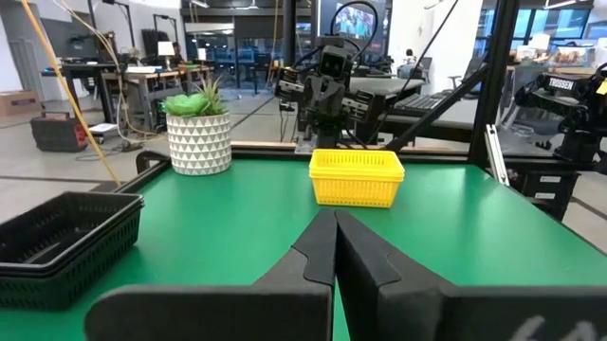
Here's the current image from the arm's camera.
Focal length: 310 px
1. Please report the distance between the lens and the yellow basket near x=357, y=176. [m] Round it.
About 0.50 m from the camera.
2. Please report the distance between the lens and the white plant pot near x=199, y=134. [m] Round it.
About 0.64 m from the camera.
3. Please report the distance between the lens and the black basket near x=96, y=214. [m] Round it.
About 0.42 m from the camera.
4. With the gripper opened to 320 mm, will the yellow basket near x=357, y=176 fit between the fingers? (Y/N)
Y.
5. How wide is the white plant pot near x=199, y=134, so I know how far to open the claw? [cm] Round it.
I'd estimate 13 cm.
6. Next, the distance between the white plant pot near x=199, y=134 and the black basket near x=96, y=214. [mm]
roughly 265 mm
